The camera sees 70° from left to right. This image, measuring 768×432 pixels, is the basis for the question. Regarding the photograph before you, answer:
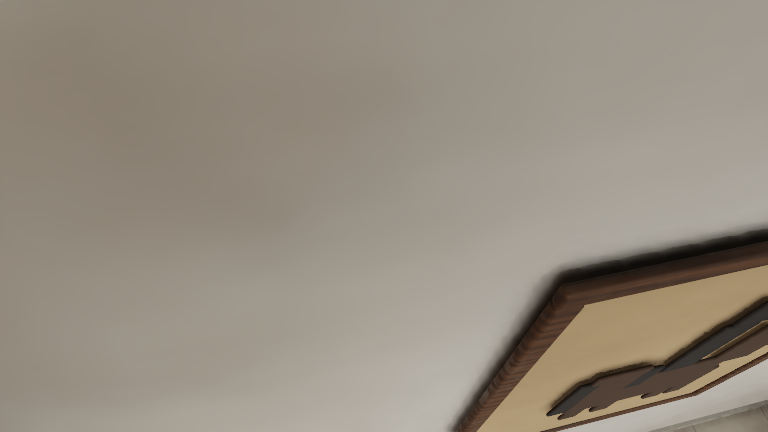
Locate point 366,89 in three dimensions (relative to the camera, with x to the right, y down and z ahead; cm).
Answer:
(-0.9, -6.3, 27.2)

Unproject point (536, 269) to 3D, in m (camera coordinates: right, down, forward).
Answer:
(0.146, 0.051, 0.520)

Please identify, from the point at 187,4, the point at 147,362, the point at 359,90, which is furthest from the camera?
the point at 147,362

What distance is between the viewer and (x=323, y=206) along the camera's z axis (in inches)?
13.69

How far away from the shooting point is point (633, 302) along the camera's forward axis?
59.5 cm

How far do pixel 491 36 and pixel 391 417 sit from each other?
77.2 cm

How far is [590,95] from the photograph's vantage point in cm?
31.8

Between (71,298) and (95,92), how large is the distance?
192mm

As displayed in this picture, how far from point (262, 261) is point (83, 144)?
155mm

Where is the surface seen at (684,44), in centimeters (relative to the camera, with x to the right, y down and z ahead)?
(16.6, -9.5, 30.0)

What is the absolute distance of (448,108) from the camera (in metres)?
0.298

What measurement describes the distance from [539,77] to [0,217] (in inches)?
11.64

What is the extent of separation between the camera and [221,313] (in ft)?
1.442

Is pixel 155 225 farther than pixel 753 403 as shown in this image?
No

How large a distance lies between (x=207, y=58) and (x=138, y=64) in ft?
0.092

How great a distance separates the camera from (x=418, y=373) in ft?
2.374

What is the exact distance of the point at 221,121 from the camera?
0.874ft

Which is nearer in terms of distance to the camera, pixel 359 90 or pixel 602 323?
pixel 359 90

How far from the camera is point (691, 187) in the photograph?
1.481 feet

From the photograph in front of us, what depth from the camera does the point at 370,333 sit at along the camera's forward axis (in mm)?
557

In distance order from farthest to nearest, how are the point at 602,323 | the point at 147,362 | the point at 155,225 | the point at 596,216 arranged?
the point at 602,323 > the point at 147,362 > the point at 596,216 > the point at 155,225

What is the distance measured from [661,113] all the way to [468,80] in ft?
0.495

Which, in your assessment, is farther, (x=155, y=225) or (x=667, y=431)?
(x=667, y=431)
